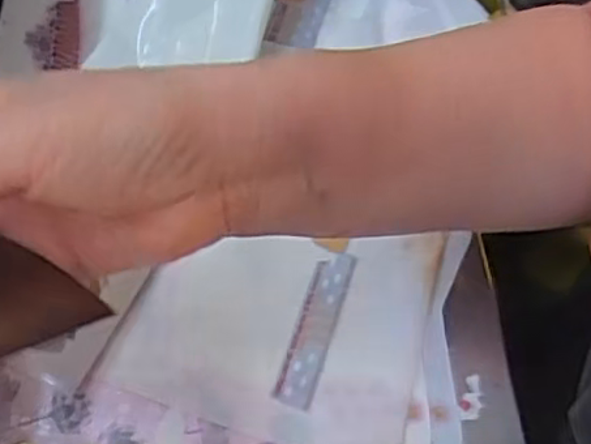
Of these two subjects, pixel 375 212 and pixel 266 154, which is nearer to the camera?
pixel 266 154

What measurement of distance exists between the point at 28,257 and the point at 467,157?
0.561 feet

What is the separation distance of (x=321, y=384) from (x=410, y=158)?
0.445 feet

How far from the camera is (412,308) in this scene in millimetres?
407

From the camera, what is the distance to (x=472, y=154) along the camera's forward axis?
317 millimetres

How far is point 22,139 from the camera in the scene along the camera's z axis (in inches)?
8.13

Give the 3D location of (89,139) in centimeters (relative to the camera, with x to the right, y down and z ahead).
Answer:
(-5.7, -2.3, 21.0)

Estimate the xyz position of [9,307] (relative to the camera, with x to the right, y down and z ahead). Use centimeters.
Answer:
(-8.8, 2.6, 23.7)

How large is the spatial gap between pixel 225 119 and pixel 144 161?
28 mm

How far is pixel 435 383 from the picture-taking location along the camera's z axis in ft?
1.283

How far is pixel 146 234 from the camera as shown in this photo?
249 millimetres

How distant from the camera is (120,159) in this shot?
0.217 meters

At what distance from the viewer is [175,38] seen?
1.591ft

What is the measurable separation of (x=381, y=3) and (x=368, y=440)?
282mm

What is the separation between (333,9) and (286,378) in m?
0.252

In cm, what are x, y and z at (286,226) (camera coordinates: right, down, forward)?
(-0.4, 0.1, 28.5)

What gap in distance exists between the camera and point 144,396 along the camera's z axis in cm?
36.8

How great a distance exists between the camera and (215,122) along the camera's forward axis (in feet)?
0.754

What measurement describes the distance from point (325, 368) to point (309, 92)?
0.570ft
